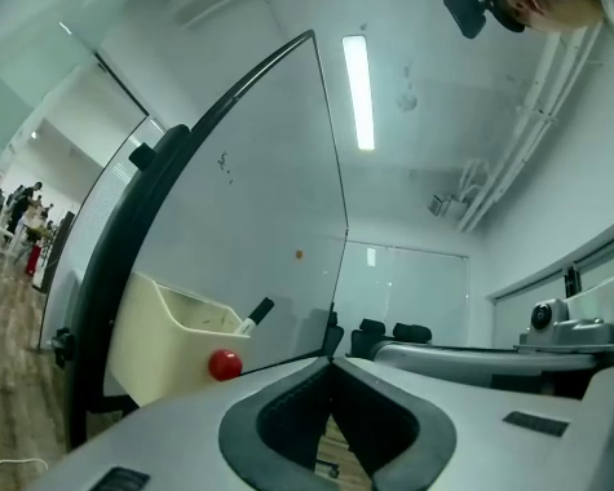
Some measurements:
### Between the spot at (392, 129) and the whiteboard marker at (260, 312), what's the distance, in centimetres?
315.7 centimetres

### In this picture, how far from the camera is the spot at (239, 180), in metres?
0.337 metres

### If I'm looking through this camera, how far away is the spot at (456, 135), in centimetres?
209.3 centimetres

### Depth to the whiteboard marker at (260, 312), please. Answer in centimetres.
24.9 centimetres

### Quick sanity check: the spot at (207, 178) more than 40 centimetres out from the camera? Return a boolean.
false

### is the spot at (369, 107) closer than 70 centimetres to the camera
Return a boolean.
false

